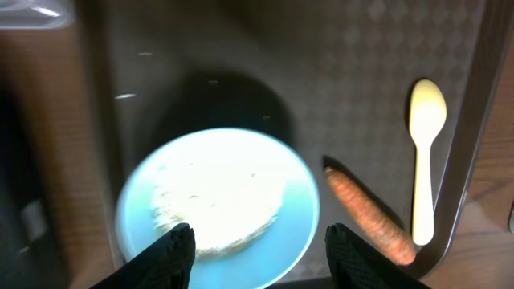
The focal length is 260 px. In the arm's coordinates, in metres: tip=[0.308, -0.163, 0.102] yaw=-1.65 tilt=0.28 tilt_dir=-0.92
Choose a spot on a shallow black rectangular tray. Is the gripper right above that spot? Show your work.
Shallow black rectangular tray: at (336, 55)
Going straight down, the gripper lands at: (230, 156)
Gap right in the image ≈ 0.080 m
Gap up in the image ≈ 0.070 m
Image right, in the arm's axes = (cos(yaw), sin(yaw)) = (cos(-1.65), sin(-1.65)) = (-0.079, -0.997)
Image up, in the arm's axes = (-sin(yaw), cos(yaw)) = (0.997, -0.079)
Move = gap right * image right + gap up * image up = 0.080 * (-0.079, -0.997) + 0.070 * (0.997, -0.079) = (0.063, -0.085) m
Target = tip + move = (0.308, -0.163) + (0.063, -0.085) = (0.371, -0.248) m
Distance to move = sqrt(0.063^2 + (-0.085)^2) = 0.106 m
Lined up (within 0.02 m)? 0.106 >= 0.02, so no
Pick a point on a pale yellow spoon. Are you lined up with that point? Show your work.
Pale yellow spoon: at (427, 101)
Going straight down, the gripper lands at: (230, 156)
Gap right in the image ≈ 0.160 m
Gap up in the image ≈ 0.036 m
Image right, in the arm's axes = (cos(yaw), sin(yaw)) = (cos(-1.65), sin(-1.65)) = (-0.079, -0.997)
Image up, in the arm's axes = (-sin(yaw), cos(yaw)) = (0.997, -0.079)
Move = gap right * image right + gap up * image up = 0.160 * (-0.079, -0.997) + 0.036 * (0.997, -0.079) = (0.023, -0.162) m
Target = tip + move = (0.308, -0.163) + (0.023, -0.162) = (0.331, -0.325) m
Distance to move = sqrt(0.023^2 + (-0.162)^2) = 0.164 m
Lined up (within 0.02 m)? 0.164 >= 0.02, so no
